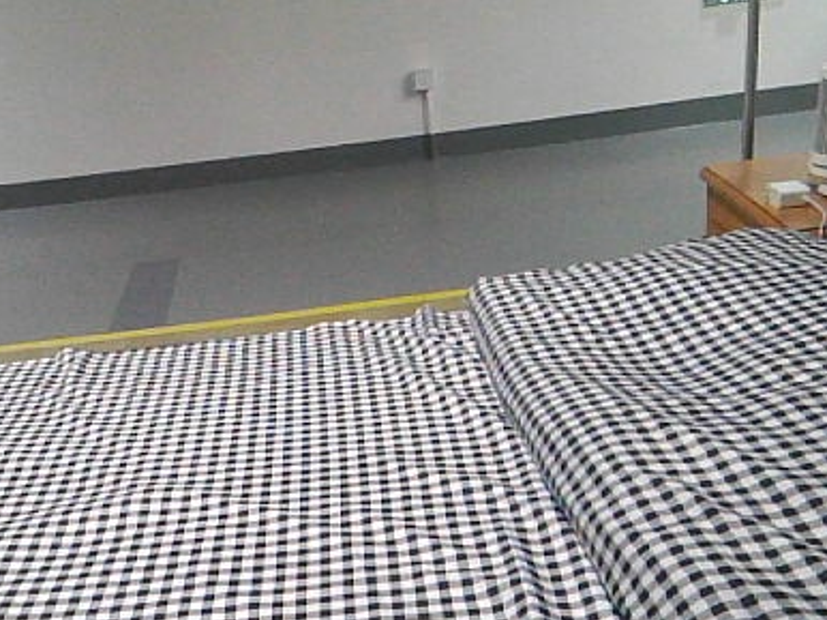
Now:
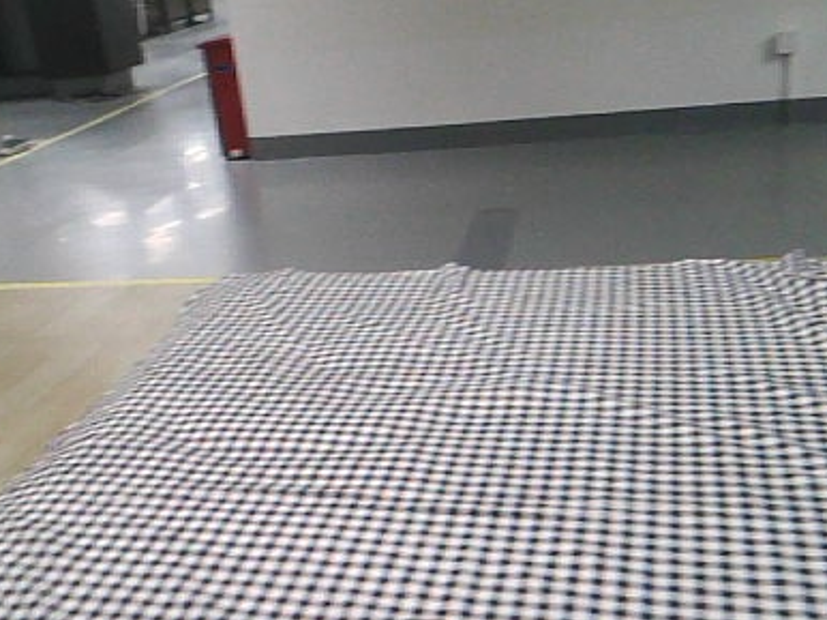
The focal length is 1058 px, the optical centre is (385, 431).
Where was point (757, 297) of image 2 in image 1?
[388, 360]
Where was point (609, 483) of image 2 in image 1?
[229, 615]
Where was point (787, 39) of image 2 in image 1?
[423, 76]
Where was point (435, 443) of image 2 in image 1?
[29, 589]
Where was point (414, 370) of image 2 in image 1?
[13, 490]
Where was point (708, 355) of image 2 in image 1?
[339, 434]
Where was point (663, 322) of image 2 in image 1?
[294, 399]
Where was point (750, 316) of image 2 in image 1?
[382, 383]
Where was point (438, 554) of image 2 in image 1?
out of view
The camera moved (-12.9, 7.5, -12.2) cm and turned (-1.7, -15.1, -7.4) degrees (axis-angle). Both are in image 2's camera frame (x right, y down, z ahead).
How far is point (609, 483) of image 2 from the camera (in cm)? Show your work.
Match in image 1: (229, 615)
Lens distortion: small
Corrected for the turn = (229, 615) rotated by (1.7, 15.1, 7.4) degrees = (489, 578)
Disparity in x = 489 − 609 = -120 px
Pixels from centre = 489 − 385 = 104 px
Depth = (focal length × move right − pixels from centre × move ahead) ÷ disparity = (1058 × (-12.9) − 104 × (-12.2)) ÷ (-120) = (-13648.2 − (-1268.8)) ÷ (-120) = -12379.4 ÷ (-120) = 103.2 cm
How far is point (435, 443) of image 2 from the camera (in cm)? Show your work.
Match in image 1: (29, 589)
Lens distortion: small
Corrected for the turn = (29, 589) rotated by (1.7, 15.1, 7.4) degrees = (306, 522)
Disparity in x = 306 − 435 = -129 px
Pixels from centre = 306 − 385 = -79 px
Depth = (focal length × move right − pixels from centre × move ahead) ÷ disparity = (1058 × (-12.9) − (-79) × (-12.2)) ÷ (-129) = (-13648.2 − 963.8) ÷ (-129) = -14612 ÷ (-129) = 113.3 cm
